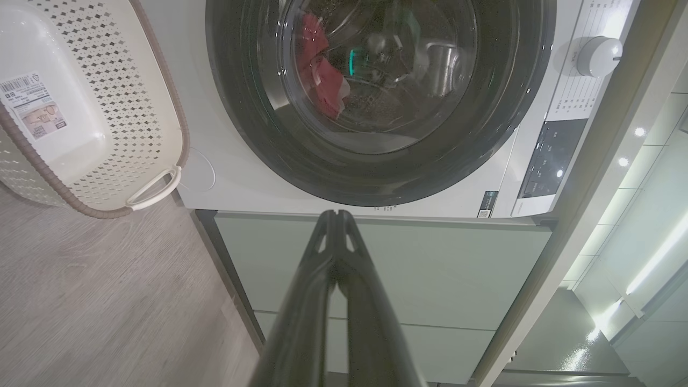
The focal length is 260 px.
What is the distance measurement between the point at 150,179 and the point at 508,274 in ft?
2.708

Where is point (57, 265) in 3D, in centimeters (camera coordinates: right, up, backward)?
(-47.5, -10.2, -40.9)

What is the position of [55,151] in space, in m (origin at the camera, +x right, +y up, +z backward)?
(-0.466, 0.085, -0.397)

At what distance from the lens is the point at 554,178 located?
1.708 ft

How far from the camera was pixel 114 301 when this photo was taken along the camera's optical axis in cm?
51.1

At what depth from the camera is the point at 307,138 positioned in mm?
496

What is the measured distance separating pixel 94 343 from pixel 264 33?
0.638 m

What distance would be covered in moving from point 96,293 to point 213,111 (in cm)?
41.2

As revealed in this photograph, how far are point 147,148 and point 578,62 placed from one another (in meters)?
0.757

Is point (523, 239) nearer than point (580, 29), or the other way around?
point (580, 29)

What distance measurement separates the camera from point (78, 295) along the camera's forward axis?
0.442 m

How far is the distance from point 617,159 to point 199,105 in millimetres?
785

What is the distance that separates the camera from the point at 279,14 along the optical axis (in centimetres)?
40.0

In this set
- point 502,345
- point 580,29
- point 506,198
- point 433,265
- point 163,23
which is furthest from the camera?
point 502,345

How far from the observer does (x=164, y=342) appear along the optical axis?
0.645 meters

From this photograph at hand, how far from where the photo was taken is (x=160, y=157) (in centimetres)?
48.2

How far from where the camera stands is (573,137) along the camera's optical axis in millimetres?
472

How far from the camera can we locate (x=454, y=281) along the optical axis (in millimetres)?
719

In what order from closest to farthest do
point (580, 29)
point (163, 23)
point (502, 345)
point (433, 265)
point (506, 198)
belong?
point (580, 29) < point (163, 23) < point (506, 198) < point (433, 265) < point (502, 345)

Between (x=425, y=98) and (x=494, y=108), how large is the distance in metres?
0.110

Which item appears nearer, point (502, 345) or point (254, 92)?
point (254, 92)

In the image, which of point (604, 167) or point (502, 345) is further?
point (502, 345)

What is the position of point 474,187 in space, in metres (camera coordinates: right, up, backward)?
(0.264, 0.033, -0.535)
